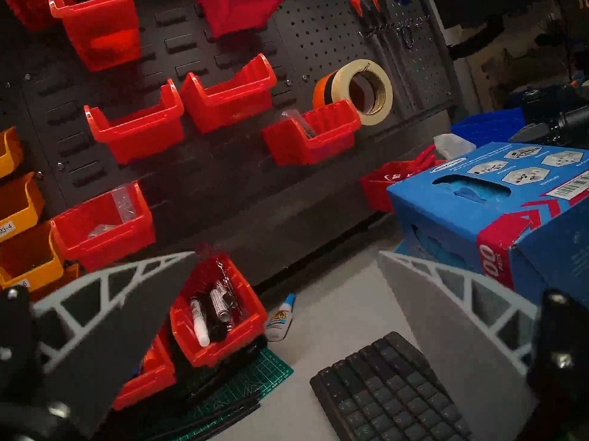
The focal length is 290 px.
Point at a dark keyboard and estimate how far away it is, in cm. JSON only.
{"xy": [396, 421], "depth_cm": 23.8}
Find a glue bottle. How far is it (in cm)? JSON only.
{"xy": [276, 328], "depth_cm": 46.1}
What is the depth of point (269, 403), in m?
0.34
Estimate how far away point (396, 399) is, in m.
0.26
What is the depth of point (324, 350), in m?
0.40
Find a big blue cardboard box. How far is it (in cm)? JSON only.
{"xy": [535, 218], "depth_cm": 19.2}
